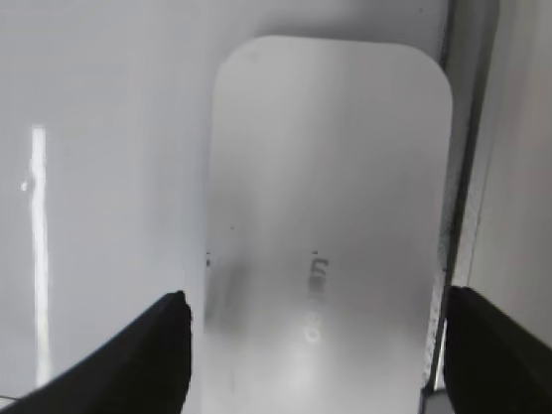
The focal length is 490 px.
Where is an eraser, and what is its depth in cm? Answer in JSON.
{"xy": [328, 249], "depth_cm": 13.5}
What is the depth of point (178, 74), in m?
0.158
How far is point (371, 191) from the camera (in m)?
0.133
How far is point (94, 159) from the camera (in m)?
0.165
